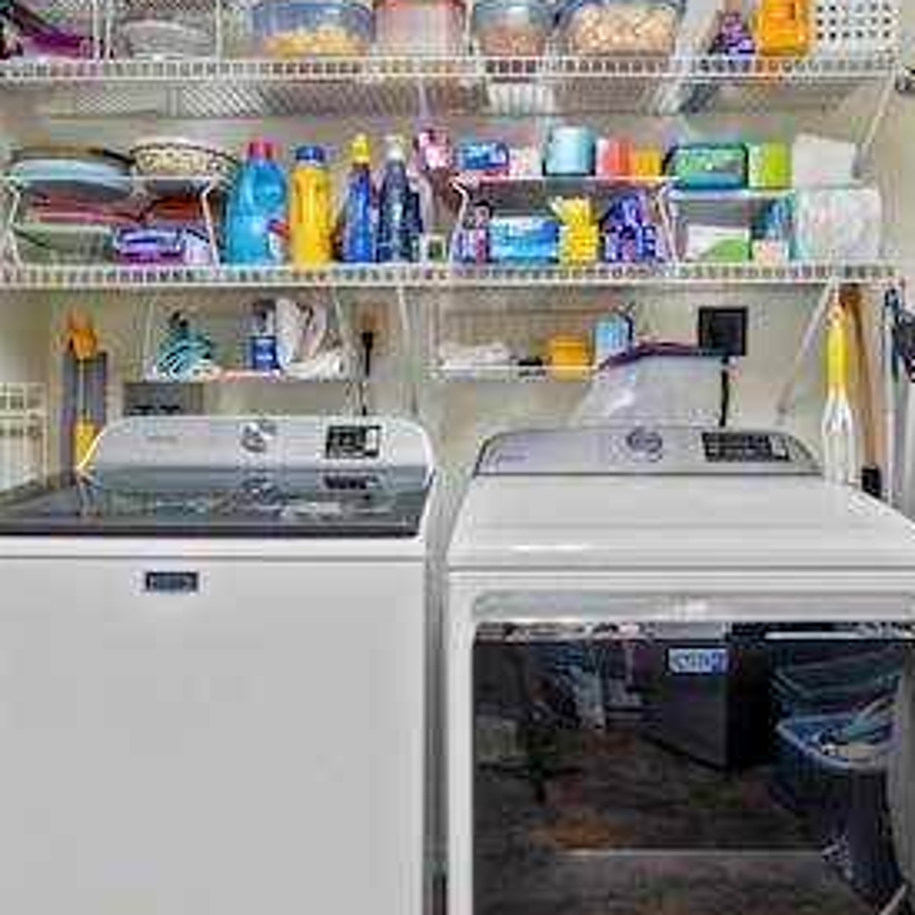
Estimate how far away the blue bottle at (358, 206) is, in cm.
212.7
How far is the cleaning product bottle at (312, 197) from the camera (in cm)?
214.6
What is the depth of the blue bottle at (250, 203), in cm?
214.3
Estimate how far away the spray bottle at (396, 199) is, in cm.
212.1
